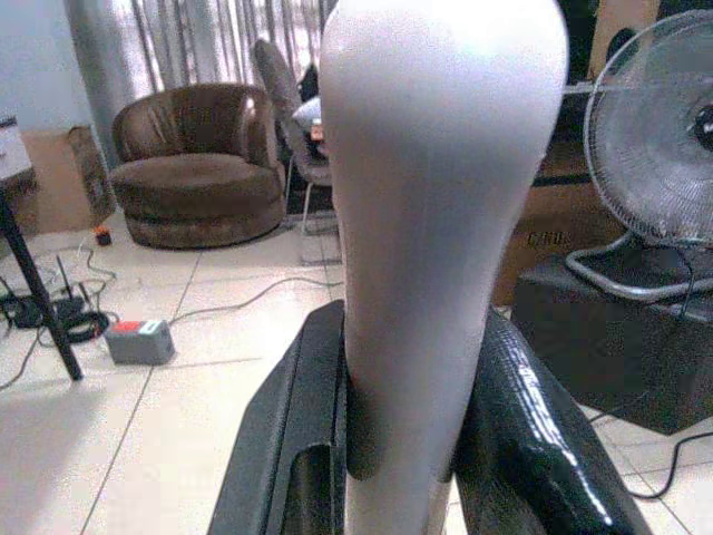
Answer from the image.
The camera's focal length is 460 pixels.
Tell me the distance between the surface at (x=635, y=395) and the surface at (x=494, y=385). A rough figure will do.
The distance is about 42 inches.
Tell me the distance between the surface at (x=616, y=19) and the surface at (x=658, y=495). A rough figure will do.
The distance is about 41 inches.
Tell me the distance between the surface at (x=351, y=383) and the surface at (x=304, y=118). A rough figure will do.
The distance is about 59 inches.
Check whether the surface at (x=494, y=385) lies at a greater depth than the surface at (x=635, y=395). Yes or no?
no
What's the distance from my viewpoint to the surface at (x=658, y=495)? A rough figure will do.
The camera is 32 inches from the surface at (x=658, y=495).
